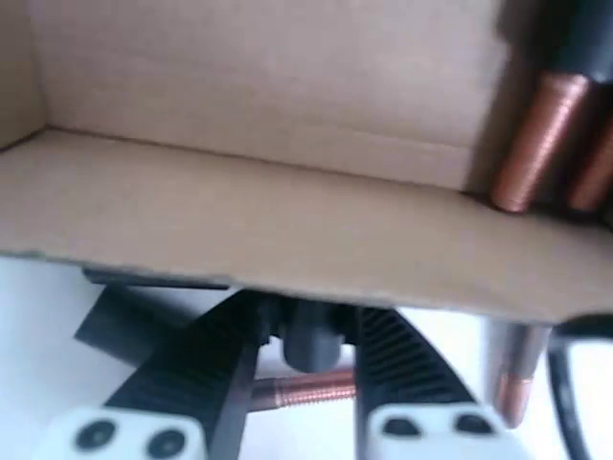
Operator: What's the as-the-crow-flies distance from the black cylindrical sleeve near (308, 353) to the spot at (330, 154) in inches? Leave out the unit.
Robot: 2.3
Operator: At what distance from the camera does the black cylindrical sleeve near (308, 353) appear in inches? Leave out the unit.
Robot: 4.9
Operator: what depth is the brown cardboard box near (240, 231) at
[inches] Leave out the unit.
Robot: 3.0
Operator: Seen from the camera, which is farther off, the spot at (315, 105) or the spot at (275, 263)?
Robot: spot at (315, 105)
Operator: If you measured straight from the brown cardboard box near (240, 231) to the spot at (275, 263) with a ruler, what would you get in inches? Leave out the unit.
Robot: 0.4
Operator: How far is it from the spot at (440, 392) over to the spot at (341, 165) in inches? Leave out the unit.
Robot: 2.1
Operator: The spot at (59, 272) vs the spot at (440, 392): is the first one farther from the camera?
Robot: Yes
